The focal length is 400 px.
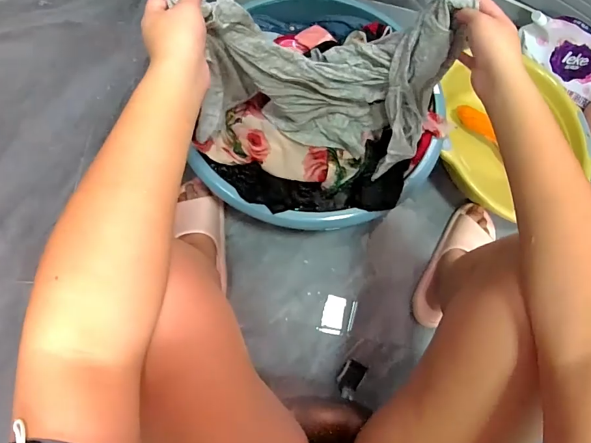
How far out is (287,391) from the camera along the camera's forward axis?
2.351ft

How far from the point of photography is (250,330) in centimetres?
79.0

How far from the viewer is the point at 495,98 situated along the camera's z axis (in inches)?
11.90

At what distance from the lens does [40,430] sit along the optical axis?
0.547 ft

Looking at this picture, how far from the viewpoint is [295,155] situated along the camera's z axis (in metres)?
0.584

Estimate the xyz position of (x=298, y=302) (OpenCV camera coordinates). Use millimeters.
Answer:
(6, 160, 786)

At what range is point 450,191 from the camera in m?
0.851

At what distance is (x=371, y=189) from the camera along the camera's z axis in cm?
61.0

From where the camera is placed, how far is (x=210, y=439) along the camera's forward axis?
0.314 meters

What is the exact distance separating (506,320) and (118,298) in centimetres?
29.6

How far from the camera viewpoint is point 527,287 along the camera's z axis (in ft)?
0.891

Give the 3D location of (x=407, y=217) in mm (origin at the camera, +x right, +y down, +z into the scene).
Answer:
(232, -13, 809)

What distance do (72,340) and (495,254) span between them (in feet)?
1.202

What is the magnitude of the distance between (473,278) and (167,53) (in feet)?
1.136

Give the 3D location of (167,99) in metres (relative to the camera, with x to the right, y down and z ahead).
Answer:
(-0.094, -0.095, 0.285)
